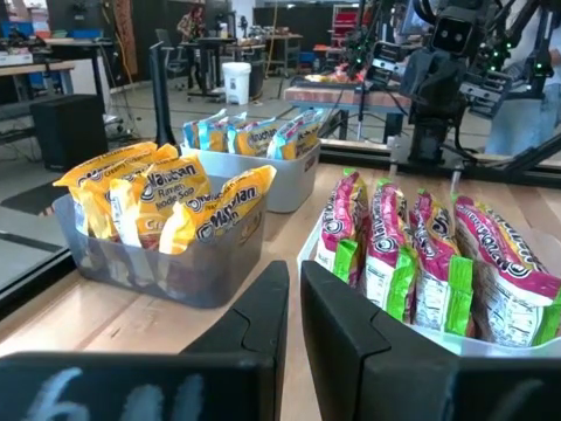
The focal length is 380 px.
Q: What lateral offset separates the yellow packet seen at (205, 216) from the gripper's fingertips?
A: Left 60 millimetres.
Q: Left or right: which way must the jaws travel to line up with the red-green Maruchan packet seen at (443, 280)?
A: Right.
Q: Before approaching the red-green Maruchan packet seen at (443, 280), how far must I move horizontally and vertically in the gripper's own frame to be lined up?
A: Right 103 millimetres, then down 65 millimetres.
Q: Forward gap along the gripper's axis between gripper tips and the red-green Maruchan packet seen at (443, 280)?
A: 113 millimetres.
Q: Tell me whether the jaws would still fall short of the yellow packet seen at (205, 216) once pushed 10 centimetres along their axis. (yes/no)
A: Yes.
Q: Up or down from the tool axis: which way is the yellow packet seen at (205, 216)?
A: Down.
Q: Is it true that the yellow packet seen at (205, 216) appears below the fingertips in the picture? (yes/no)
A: No.
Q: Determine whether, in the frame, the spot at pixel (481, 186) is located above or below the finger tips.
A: Above.
